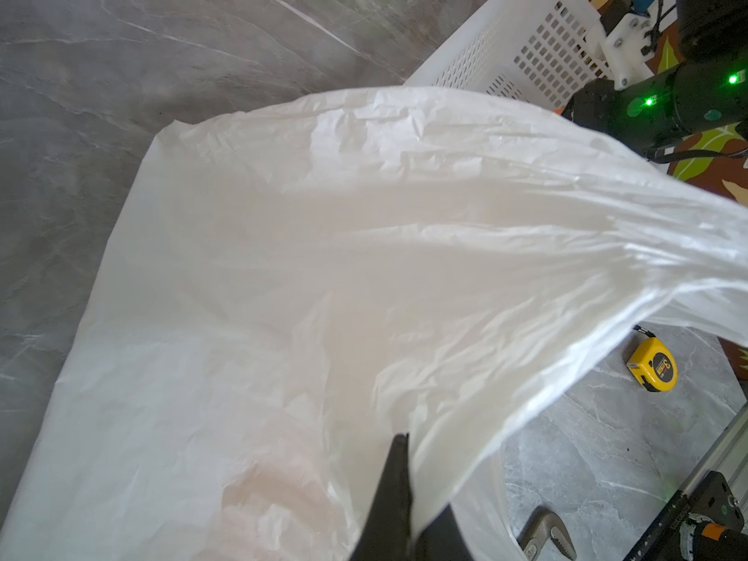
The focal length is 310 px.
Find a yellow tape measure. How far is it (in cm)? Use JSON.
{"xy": [651, 365], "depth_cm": 40.2}
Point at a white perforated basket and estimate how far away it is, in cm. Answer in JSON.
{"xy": [517, 53], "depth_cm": 44.0}
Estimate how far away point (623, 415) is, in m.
0.399
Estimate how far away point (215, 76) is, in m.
0.311
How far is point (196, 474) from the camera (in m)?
0.204
